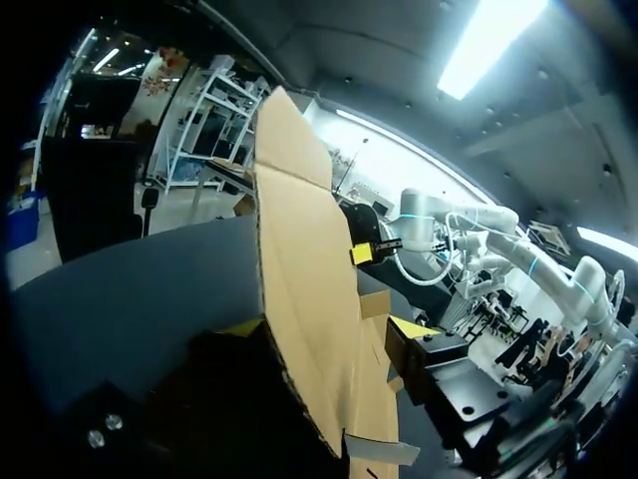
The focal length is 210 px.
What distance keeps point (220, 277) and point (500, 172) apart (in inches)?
220.73

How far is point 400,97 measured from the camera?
325.4 centimetres

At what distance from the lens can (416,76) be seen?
7.506 ft

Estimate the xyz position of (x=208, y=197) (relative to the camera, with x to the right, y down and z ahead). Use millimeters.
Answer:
(-1834, -764, 2784)

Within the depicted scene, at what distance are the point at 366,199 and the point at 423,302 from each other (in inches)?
145.79

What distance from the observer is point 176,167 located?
207.2 cm

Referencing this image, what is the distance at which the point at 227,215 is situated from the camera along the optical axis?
8.419 feet

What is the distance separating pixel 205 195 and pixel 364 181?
3367 millimetres

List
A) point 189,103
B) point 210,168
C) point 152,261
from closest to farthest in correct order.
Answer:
point 152,261
point 210,168
point 189,103

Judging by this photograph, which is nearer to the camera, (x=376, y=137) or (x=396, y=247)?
(x=396, y=247)

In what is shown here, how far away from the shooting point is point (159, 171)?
2.08 m

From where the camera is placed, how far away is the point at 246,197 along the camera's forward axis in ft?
6.34

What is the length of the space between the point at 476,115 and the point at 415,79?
1.17m

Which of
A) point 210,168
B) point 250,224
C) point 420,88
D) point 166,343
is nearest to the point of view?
point 166,343

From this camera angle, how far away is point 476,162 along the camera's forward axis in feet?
11.85

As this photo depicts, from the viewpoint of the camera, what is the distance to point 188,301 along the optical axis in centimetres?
27.6

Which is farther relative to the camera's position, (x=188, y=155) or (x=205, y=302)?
(x=188, y=155)

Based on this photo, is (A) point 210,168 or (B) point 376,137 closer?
(A) point 210,168

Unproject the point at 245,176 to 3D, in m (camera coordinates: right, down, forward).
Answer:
(-0.597, -0.511, 1.373)

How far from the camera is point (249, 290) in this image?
0.39 m

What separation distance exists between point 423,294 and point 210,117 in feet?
9.95

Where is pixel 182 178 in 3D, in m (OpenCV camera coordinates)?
(-1.994, -0.942, 2.258)

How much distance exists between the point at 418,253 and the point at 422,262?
40.2cm
